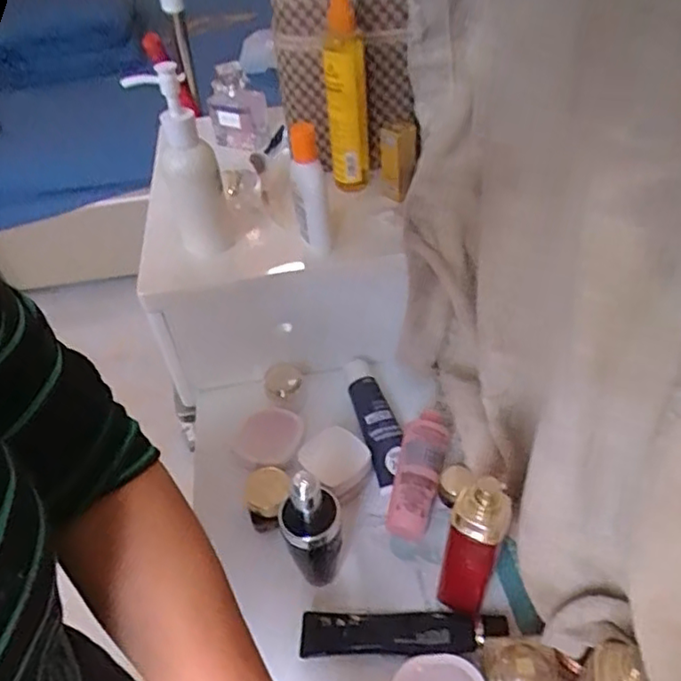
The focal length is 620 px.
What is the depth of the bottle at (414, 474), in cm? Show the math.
Endpoints: (434, 407), (403, 538)
Actual size: about 12.3 cm
Size in pixels = sqrt((434 - 403)^2 + (538 - 407)^2) = 135 px
Distance from the camera = focal length * actual size / size in pixels = 620 * 12.3 / 135 = 56.5 cm
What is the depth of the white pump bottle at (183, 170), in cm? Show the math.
Endpoints: (154, 66), (225, 250)
Actual size: about 19.5 cm
Size in pixels = sqrt((225 - 154)^2 + (250 - 66)^2) = 197 px
Distance from the camera = focal length * actual size / size in pixels = 620 * 19.5 / 197 = 61.4 cm
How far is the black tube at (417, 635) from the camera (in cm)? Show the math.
Endpoints: (300, 635), (508, 635)
Actual size: about 16.4 cm
Size in pixels = 508 - 300 = 208 px
Distance from the camera = focal length * actual size / size in pixels = 620 * 16.4 / 208 = 48.9 cm
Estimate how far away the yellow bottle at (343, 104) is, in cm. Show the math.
Endpoints: (341, 41), (355, 189)
Actual size: about 15.9 cm
Size in pixels = sqrt((355 - 341)^2 + (189 - 41)^2) = 149 px
Distance from the camera = focal length * actual size / size in pixels = 620 * 15.9 / 149 = 66.2 cm
